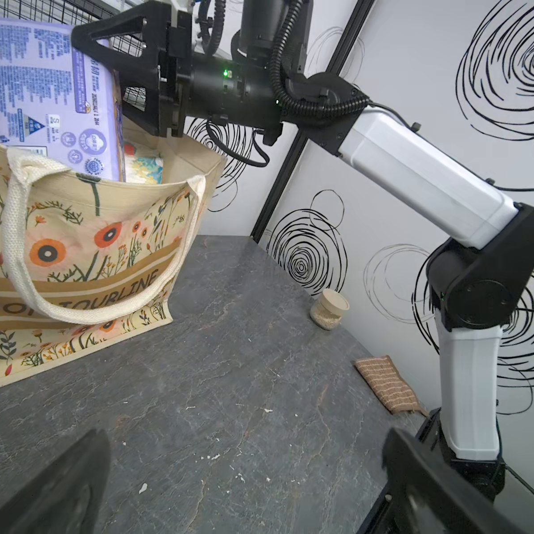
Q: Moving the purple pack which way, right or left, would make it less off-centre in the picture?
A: right
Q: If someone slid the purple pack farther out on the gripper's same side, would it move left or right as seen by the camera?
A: left
